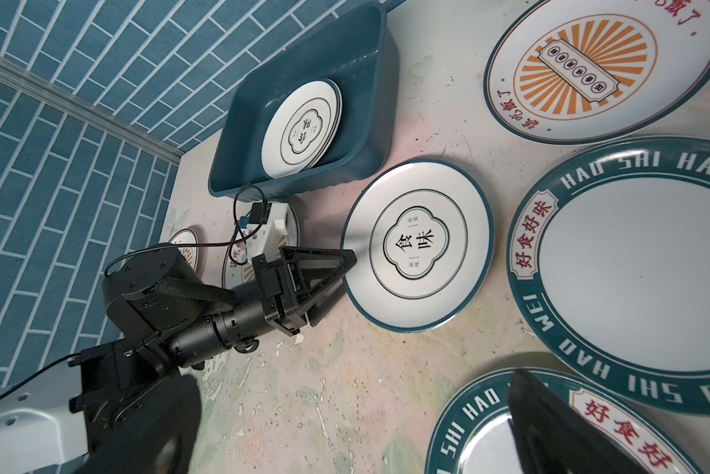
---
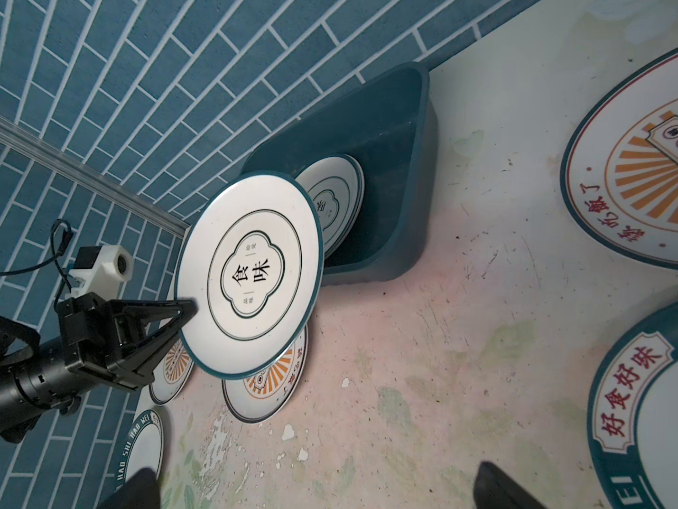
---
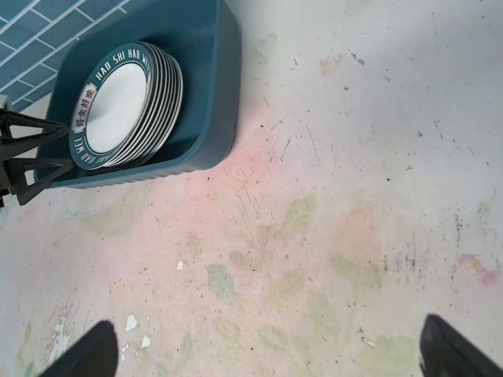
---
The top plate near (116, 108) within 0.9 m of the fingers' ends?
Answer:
Yes.
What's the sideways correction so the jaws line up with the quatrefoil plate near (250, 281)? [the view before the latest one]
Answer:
Roughly 0.052 m left for the quatrefoil plate near (250, 281).
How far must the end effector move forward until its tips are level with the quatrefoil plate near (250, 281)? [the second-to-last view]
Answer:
Approximately 0.208 m.
